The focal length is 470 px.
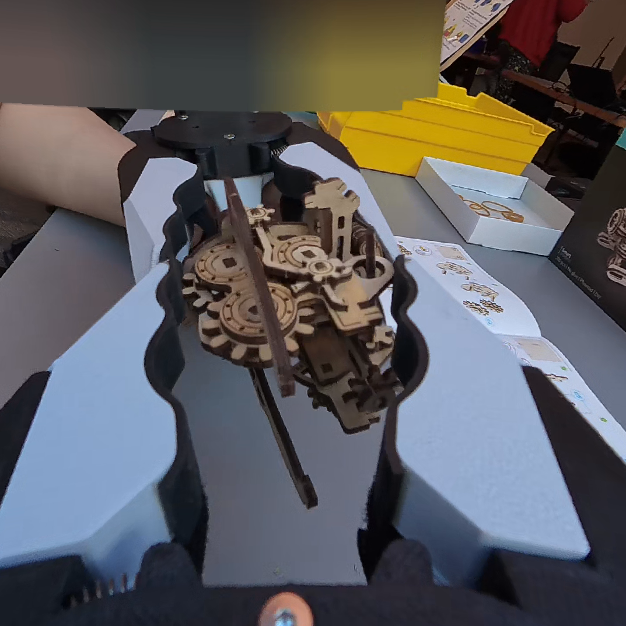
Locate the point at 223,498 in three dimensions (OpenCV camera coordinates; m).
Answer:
(-0.041, 0.082, 0.211)

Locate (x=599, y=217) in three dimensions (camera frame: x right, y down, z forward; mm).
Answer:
(283, -96, 478)

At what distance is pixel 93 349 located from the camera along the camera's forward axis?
94 millimetres

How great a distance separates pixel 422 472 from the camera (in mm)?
72

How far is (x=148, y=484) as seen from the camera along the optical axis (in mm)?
69

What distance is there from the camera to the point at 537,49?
2881mm

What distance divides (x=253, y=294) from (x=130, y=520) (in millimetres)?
69

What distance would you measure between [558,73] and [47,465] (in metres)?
4.259

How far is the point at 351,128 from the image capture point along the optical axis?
0.594 metres

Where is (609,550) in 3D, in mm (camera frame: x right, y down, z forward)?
(38, 30, 64)

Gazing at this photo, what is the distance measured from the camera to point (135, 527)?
6.6 centimetres

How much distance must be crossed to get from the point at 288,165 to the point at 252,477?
0.479ft

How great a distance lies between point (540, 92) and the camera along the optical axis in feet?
9.221

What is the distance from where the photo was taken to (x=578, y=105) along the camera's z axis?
2.321 metres

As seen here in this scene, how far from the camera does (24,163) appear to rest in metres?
0.339
